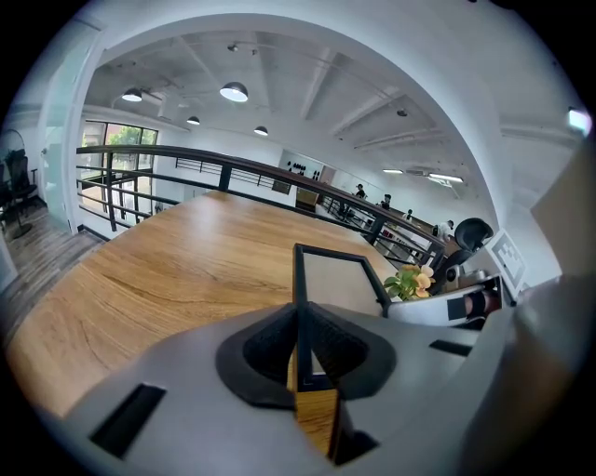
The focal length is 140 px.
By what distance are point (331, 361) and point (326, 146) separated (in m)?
6.221

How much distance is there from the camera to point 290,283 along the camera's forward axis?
0.976 feet

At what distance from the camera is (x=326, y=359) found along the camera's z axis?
77 mm

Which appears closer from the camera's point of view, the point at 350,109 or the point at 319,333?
the point at 319,333

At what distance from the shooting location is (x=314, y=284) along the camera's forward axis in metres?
0.137

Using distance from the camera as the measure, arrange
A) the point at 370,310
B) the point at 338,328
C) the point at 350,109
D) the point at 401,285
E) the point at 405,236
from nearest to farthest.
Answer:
1. the point at 338,328
2. the point at 370,310
3. the point at 401,285
4. the point at 405,236
5. the point at 350,109

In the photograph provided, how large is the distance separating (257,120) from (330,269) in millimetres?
6052

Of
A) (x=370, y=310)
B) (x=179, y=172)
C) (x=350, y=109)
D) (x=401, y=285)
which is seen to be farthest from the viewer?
(x=179, y=172)

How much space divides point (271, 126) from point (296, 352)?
19.943 ft

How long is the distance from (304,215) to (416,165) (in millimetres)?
5664

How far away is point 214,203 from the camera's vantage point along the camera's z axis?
56.5cm

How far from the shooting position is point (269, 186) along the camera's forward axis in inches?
222.94

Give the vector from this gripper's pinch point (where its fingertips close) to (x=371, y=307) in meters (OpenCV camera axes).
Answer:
(0.071, 0.024, 0.021)

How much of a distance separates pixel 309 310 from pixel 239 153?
6335 millimetres

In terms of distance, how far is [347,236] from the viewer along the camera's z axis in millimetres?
788

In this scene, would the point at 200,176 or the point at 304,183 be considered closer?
the point at 304,183

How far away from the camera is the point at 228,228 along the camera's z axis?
0.418 metres

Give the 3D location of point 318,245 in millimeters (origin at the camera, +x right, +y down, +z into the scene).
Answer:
(77, 39, 526)

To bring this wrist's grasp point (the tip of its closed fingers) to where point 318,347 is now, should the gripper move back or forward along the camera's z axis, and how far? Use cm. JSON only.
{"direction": "back", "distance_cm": 2.2}

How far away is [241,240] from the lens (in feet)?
1.255

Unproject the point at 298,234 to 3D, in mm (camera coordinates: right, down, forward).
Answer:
(3, -3, 562)

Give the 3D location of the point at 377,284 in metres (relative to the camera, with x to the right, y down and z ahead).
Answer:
(0.094, 0.057, 0.147)

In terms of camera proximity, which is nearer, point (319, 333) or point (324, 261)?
point (319, 333)

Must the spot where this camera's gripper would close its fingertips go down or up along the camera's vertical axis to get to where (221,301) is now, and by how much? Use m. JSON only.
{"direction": "down", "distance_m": 0.054}

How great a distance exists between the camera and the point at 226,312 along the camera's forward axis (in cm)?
18.6

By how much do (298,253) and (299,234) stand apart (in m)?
0.410

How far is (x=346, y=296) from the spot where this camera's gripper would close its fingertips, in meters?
0.052
